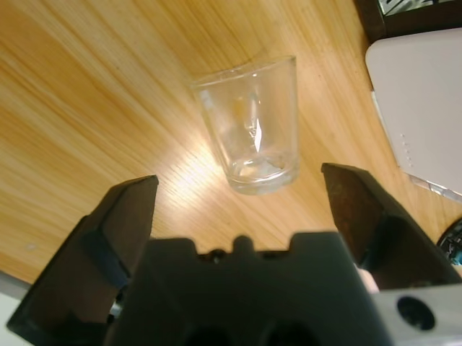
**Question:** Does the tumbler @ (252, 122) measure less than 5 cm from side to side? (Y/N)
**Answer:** N

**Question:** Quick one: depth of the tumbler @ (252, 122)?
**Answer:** 201 mm

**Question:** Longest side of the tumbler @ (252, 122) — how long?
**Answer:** 128 mm

